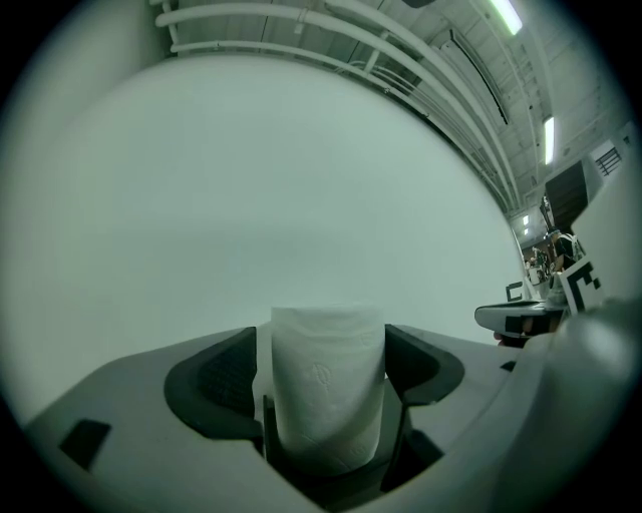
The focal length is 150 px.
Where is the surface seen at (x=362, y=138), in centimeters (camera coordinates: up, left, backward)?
(27.2, -9.6, -29.7)

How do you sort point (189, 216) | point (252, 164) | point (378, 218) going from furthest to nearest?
1. point (378, 218)
2. point (252, 164)
3. point (189, 216)

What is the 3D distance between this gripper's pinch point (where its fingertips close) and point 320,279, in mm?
62

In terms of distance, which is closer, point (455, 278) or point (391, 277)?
point (391, 277)

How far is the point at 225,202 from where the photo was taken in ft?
0.503

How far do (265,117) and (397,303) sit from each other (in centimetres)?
38.8

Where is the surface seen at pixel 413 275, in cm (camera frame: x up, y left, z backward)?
(-3.3, -14.8, -22.0)

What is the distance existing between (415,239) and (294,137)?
281mm

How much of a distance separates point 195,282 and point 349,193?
0.228 metres

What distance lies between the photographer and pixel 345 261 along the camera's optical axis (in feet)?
0.600

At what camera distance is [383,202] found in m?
0.244

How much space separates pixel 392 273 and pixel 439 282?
0.133m

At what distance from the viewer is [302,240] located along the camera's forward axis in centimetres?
17.2

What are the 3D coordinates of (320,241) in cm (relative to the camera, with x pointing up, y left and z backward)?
(1.5, 0.1, -17.9)

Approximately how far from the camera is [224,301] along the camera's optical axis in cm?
12.7

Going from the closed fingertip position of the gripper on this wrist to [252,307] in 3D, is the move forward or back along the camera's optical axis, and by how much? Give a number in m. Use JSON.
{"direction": "forward", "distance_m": 0.024}

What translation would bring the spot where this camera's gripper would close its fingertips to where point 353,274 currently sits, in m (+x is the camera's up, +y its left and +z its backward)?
(0.030, -0.031, -0.072)

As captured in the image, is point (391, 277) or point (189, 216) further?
point (391, 277)

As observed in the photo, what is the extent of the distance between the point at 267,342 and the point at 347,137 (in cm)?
38.4

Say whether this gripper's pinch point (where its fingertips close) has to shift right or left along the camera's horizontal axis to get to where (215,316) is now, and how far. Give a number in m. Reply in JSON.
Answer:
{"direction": "left", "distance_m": 0.108}

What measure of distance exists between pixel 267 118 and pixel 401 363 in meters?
0.383

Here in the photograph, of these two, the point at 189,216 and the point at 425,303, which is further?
the point at 425,303

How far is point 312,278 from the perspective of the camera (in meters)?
0.163

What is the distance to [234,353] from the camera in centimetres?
7.3

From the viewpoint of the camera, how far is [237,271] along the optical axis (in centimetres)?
13.9

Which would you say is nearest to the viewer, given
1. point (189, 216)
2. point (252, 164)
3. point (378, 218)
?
point (189, 216)

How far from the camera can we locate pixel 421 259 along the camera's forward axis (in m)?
0.240
